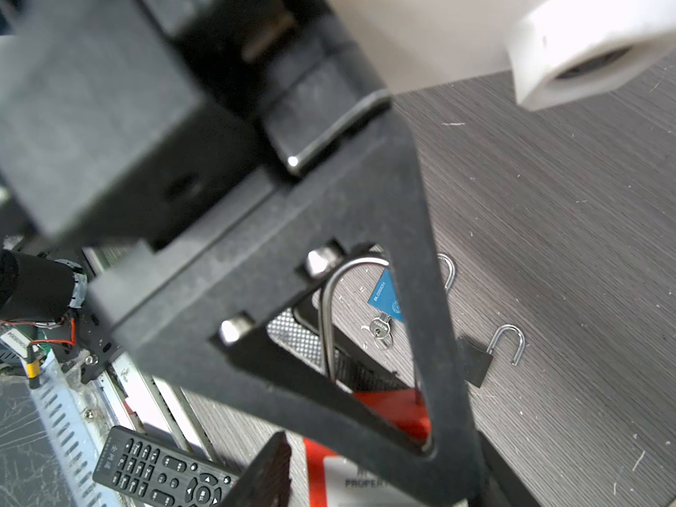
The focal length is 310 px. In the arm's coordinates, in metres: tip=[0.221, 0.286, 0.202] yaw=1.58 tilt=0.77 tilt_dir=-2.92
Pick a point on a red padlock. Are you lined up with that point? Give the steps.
Red padlock: pixel (377, 489)
Spot straight below the gripper: (374, 447)
Offset right in the image ≈ 0.005 m
Offset up in the image ≈ -0.005 m
Image right, in the arm's axes = (cos(yaw), sin(yaw)) = (cos(1.58), sin(1.58)) = (-0.009, 1.000)
Image up, in the arm's axes = (-sin(yaw), cos(yaw)) = (-1.000, -0.009)
Move = offset right · image right + offset up · image up = 0.005 · (-0.009, 1.000) + (-0.005) · (-1.000, -0.009) = (0.005, 0.005) m
New position = tip + move = (0.221, 0.286) + (0.005, 0.005) = (0.226, 0.291) m
Length of the move = √(0.005² + 0.005²) = 0.007 m
Lined up (within 0.02 m)? 0.007 < 0.02, so yes
